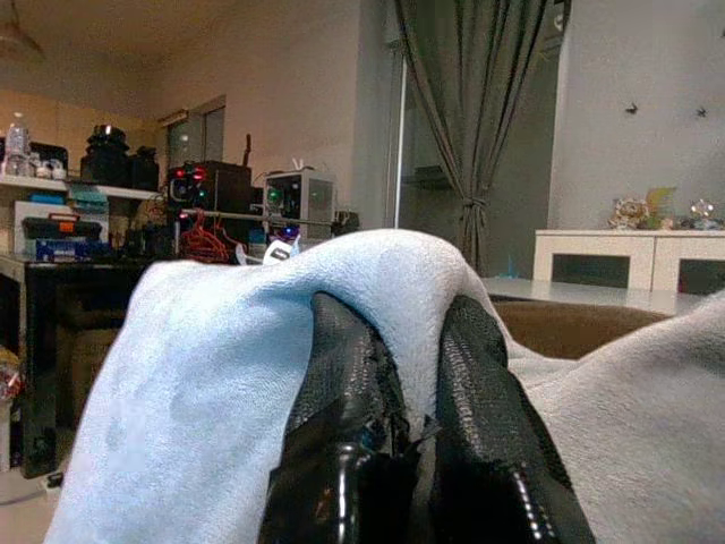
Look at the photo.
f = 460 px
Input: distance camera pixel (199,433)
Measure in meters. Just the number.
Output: 0.109
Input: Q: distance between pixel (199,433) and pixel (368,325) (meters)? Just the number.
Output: 0.059
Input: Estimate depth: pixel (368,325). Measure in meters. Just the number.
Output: 0.076
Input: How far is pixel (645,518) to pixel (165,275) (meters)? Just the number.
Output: 0.164
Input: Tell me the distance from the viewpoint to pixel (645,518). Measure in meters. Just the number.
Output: 0.082
